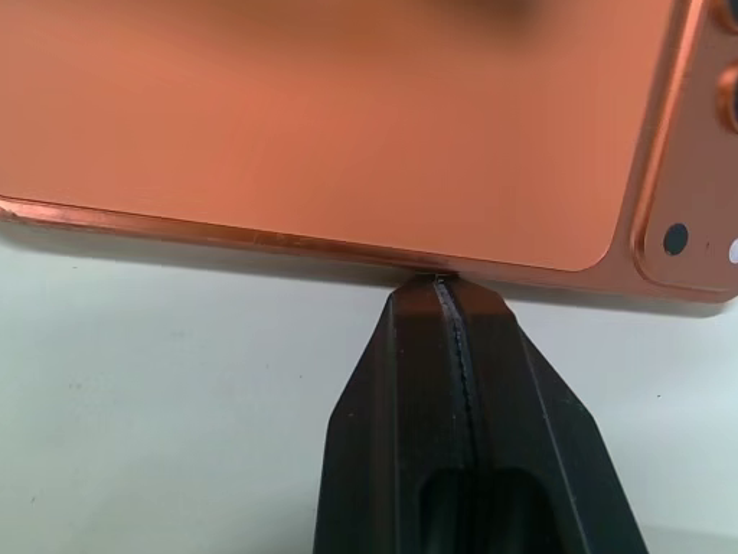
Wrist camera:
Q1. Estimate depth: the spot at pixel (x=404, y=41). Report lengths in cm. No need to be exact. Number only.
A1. 8

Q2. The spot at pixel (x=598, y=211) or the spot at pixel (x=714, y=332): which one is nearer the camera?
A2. spot at pixel (x=598, y=211)

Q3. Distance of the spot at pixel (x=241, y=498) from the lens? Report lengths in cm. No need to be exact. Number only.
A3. 9

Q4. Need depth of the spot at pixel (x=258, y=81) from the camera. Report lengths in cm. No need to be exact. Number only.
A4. 8

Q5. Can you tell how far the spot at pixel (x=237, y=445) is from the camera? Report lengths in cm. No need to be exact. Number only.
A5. 9

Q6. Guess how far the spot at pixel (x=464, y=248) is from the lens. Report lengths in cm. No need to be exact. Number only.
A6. 9

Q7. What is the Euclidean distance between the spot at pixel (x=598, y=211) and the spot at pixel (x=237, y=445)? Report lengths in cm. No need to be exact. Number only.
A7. 7

